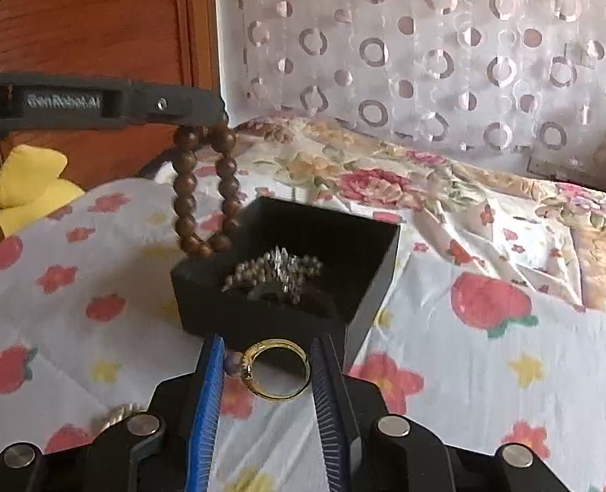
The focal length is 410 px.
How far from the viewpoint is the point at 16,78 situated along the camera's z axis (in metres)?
0.091

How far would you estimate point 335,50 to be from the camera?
194.1 cm

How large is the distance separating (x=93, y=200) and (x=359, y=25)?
1.784 m

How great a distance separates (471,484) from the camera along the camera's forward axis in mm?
65

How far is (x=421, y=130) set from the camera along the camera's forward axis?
1984 mm

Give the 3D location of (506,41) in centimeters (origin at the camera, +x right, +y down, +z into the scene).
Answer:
(96.1, -93.8, 157.4)

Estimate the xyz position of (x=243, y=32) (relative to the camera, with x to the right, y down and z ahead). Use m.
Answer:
(-0.315, -1.197, 2.072)

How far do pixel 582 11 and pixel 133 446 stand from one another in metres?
2.121

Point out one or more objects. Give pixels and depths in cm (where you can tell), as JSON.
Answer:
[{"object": "gold ring", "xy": [277, 369]}, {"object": "open black box", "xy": [368, 289], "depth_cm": 25.1}, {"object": "brown wooden bead bracelet", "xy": [203, 190]}]

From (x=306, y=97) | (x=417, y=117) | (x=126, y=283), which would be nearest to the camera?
(x=126, y=283)

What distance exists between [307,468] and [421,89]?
1980 mm

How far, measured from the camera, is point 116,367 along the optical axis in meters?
0.261

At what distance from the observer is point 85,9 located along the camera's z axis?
0.822 m

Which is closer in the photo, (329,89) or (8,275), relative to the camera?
(8,275)

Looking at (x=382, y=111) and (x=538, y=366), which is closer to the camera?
(x=538, y=366)

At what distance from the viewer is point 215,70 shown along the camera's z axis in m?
2.201

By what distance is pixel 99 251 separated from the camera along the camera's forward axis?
1.252ft

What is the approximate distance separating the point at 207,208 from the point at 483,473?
16.69 inches
